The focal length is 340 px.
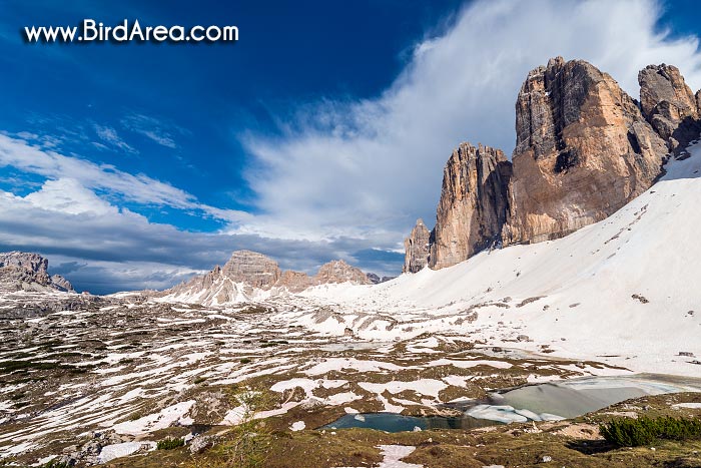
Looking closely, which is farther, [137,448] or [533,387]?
[533,387]

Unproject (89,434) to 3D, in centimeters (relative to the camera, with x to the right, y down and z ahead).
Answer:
(-2613, 2006, 3356)

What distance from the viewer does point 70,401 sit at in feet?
190

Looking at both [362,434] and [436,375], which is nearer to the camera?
[362,434]

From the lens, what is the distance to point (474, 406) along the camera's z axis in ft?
126

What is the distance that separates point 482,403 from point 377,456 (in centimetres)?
2264

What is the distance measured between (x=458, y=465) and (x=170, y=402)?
38.0 m

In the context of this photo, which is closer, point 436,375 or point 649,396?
point 649,396

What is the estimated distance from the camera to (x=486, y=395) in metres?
42.3

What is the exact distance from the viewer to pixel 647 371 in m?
50.8

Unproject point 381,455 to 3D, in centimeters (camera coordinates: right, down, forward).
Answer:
(205, 1482, 2244)

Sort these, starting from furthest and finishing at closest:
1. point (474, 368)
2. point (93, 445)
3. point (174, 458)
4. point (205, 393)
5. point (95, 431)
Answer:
1. point (474, 368)
2. point (205, 393)
3. point (95, 431)
4. point (93, 445)
5. point (174, 458)

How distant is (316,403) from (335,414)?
3.99m

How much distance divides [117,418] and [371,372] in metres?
33.2

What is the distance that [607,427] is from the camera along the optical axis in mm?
24922

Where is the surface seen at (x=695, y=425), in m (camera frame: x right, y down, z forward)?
(20.79, 11.52, 20.19)

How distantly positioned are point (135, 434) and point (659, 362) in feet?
246

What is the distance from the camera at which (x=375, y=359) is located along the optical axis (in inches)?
2421

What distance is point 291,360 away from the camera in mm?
66812

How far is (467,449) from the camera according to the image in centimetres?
2255

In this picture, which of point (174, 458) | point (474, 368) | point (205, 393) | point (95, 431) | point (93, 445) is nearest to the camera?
point (174, 458)

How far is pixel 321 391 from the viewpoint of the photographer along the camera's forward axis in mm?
43375

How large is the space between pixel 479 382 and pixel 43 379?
311ft
